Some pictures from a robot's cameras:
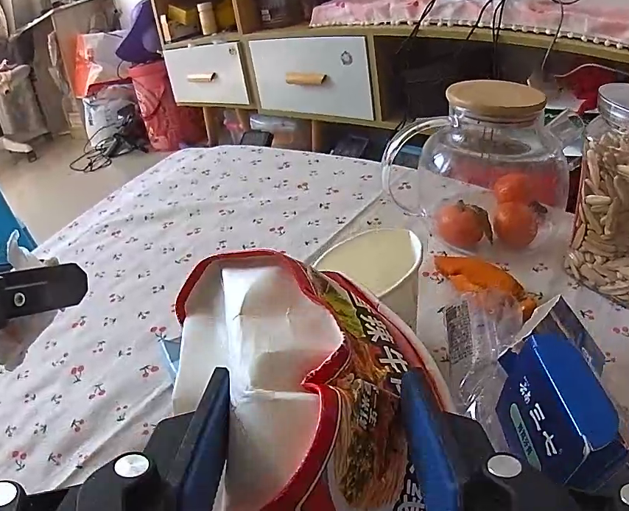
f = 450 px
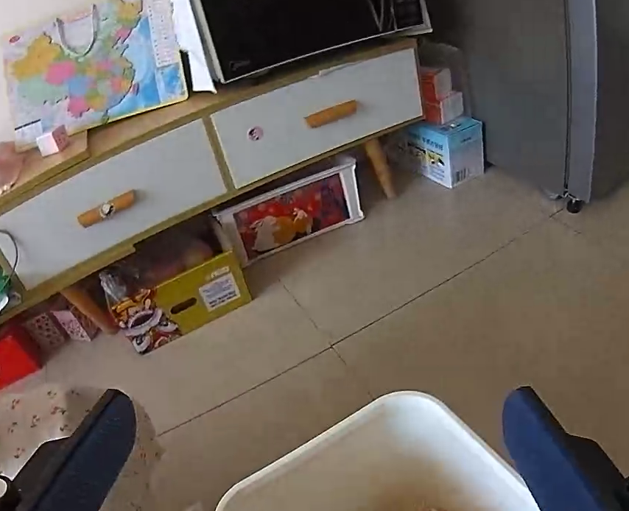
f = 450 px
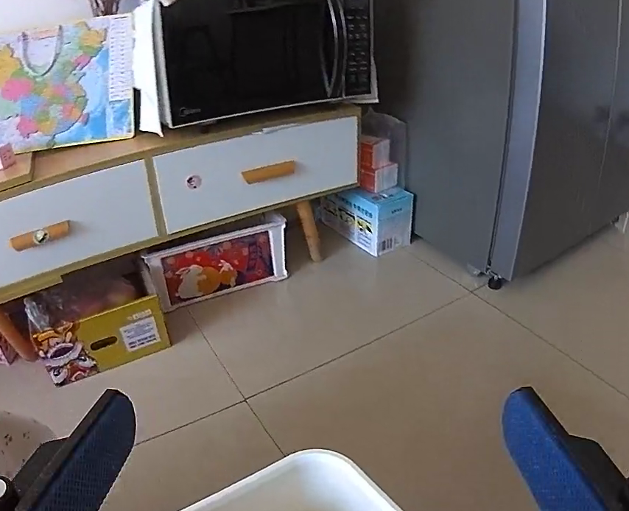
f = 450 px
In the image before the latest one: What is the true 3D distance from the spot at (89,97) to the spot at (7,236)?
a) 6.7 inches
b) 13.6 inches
b
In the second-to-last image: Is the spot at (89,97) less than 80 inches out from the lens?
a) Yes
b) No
a
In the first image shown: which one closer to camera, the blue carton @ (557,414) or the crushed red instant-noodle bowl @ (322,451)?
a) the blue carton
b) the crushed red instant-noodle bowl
b
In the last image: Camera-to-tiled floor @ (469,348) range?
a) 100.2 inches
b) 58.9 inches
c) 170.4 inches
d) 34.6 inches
d
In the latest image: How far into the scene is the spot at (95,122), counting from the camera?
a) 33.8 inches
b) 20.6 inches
a
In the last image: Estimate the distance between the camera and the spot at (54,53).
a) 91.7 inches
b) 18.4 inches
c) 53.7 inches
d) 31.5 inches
d
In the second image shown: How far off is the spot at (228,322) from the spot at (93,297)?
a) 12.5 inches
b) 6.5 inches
a
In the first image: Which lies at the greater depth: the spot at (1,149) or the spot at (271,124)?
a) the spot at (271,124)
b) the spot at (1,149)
b
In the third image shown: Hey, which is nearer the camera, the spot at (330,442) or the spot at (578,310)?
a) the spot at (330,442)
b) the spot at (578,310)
a
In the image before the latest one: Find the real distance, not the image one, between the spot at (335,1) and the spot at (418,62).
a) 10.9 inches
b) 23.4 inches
a
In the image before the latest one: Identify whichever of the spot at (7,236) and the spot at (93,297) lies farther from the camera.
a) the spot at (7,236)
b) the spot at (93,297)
b
